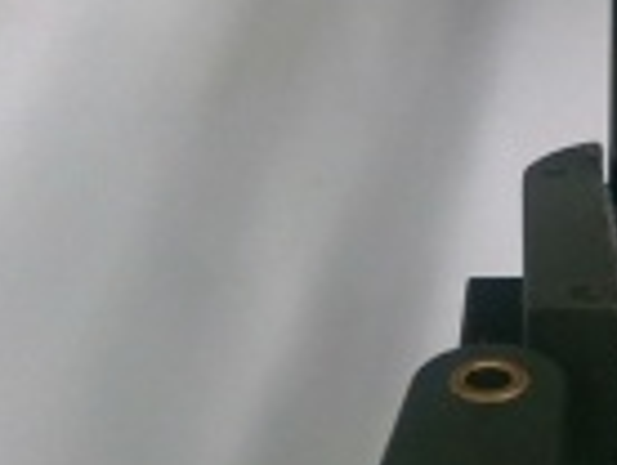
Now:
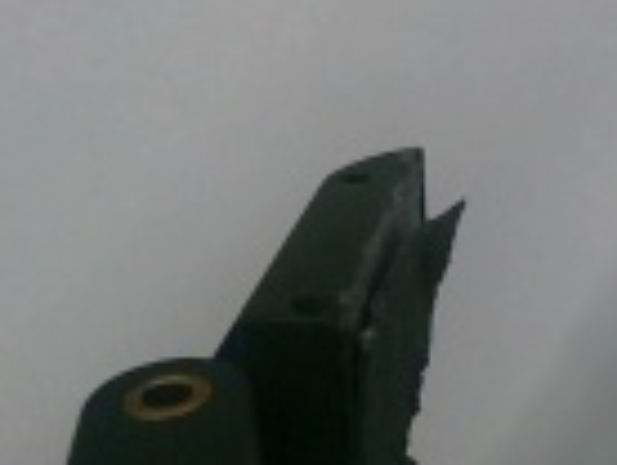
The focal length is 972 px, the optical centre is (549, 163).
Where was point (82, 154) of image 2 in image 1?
out of view
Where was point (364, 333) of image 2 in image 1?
on the gripper
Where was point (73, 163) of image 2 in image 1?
out of view
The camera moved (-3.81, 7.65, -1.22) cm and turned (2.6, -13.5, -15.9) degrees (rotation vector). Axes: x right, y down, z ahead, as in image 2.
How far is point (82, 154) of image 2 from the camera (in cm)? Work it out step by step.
Match in image 1: out of view, so can't triangulate
Depth by eye ≈ 18.1 cm
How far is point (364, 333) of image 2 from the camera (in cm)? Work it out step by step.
Match in image 1: it moves with the camera, so can't triangulate
Depth by eye ≈ 7.6 cm
